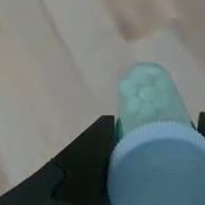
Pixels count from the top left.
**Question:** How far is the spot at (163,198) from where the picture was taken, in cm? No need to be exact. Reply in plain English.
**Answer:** Depth: 8 centimeters.

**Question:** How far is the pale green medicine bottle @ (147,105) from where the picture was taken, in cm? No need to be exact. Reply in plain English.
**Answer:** Depth: 9 centimeters.

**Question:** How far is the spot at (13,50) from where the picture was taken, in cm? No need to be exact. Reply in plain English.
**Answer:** Depth: 30 centimeters.

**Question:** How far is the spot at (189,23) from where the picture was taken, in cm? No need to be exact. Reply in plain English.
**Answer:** Depth: 26 centimeters.

